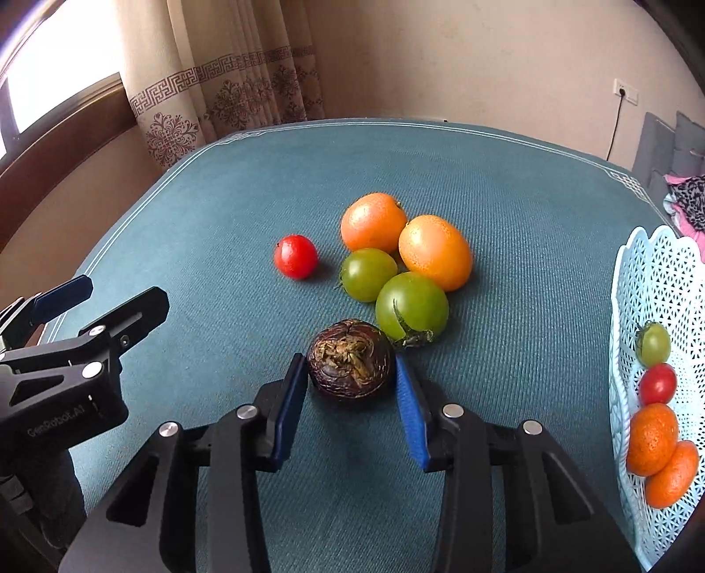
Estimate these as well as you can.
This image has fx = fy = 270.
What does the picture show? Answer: A black gripper is around a dark brown round fruit on a teal table, with orange, green and red produce nearby and a pale blue basket at the right.
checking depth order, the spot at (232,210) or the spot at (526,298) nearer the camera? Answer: Between the spot at (232,210) and the spot at (526,298), the one closer to the camera is the spot at (526,298).
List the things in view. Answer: Gripper, dark round fruit, orange, green and red produce, basket, table, curtain, wall outlet, cable
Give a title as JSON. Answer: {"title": "Gripper and Colorful Produce on a Table"}
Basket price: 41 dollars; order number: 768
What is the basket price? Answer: The basket price is 41 dollars.
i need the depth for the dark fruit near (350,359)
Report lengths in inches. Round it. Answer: Along the camera's viewing axis, the dark fruit near (350,359) is 4 inches out.
